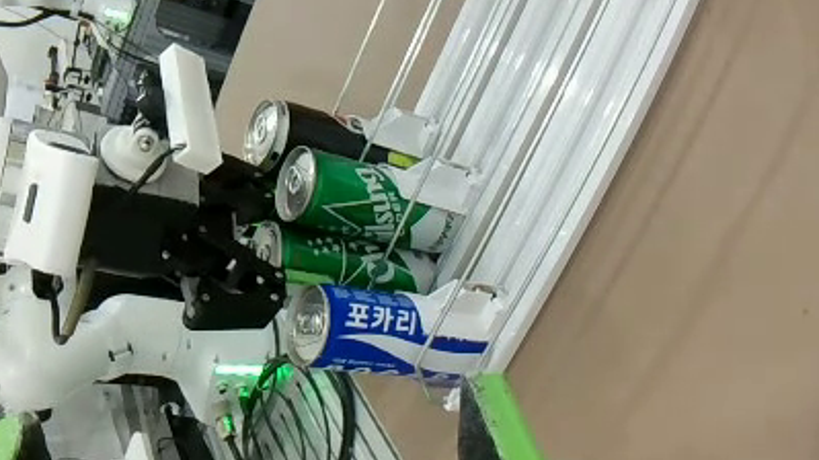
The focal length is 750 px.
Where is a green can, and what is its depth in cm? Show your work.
Location: (335, 196)
Edge pixels: (359, 237), (377, 168)
Size in pixels = √((377 - 359)² + (237 - 168)²) = 71 px
Actual size ≈ 4.9 cm
Depth = focal length · actual size / size in pixels = 750 · 4.9 / 71 = 51.8 cm
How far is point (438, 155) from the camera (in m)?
0.58
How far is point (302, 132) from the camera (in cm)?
53.4
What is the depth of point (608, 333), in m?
0.42
